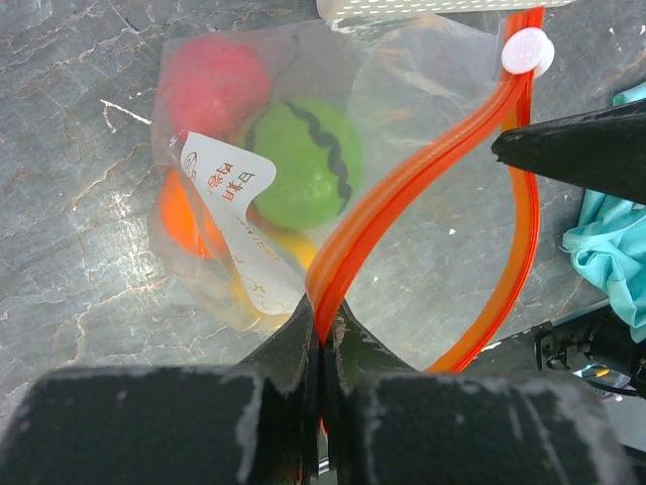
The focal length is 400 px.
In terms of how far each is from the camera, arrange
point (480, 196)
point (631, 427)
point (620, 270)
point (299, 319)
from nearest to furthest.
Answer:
point (299, 319), point (480, 196), point (620, 270), point (631, 427)

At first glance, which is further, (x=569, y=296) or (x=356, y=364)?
(x=569, y=296)

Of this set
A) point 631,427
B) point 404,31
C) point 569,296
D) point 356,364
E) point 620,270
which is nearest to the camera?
point 356,364

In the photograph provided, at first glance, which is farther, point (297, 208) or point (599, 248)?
point (599, 248)

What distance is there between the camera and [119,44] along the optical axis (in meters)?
0.296

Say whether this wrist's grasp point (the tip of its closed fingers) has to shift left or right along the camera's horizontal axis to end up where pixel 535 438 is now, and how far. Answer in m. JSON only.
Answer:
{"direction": "right", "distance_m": 0.018}

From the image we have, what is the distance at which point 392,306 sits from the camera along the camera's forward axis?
0.415 m

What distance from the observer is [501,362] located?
476 millimetres

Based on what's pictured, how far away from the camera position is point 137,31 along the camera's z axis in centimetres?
29.8

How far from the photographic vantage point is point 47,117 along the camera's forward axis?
0.291 m

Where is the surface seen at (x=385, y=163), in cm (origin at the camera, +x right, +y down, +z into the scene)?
(5.4, -7.6, 37.9)

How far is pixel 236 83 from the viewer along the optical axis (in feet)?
1.068

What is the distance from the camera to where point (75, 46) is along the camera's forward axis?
0.944ft

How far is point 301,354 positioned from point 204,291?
0.286m

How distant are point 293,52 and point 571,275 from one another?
0.418m

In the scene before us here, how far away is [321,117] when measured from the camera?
1.156 ft

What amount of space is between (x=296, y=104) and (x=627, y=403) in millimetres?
625

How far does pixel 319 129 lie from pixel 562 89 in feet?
0.927

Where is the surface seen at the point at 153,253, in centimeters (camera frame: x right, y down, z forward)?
(-14.9, 1.0, 33.2)

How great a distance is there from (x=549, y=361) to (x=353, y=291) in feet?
0.950

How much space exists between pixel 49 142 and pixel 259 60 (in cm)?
17.5

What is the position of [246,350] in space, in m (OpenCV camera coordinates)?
(-0.079, 0.103, 0.375)

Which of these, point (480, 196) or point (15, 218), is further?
point (480, 196)

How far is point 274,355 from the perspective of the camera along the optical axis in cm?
8.4

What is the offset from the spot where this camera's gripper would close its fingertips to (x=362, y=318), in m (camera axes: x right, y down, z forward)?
(0.037, 0.060, 0.258)

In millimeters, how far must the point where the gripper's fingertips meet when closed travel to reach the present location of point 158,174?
233

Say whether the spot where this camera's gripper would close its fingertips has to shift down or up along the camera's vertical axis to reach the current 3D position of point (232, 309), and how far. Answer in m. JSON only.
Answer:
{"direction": "down", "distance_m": 0.042}
